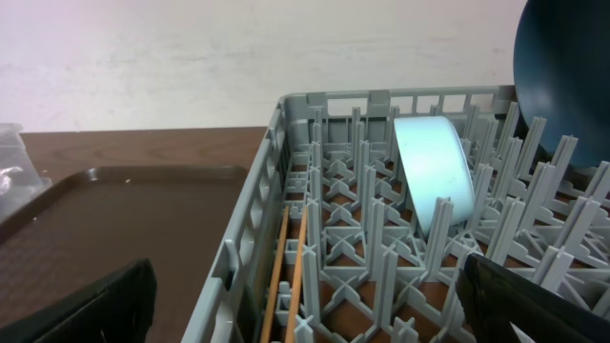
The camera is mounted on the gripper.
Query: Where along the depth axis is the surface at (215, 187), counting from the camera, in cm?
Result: Its depth is about 43.9cm.
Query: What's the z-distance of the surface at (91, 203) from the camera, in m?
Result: 0.425m or so.
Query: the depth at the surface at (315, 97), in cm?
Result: Somewhere near 46.6cm.
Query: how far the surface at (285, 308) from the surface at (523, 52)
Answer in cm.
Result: Straight line: 41.9cm.
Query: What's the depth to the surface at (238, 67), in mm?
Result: Looks like 568mm.
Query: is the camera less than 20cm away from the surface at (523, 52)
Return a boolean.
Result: False
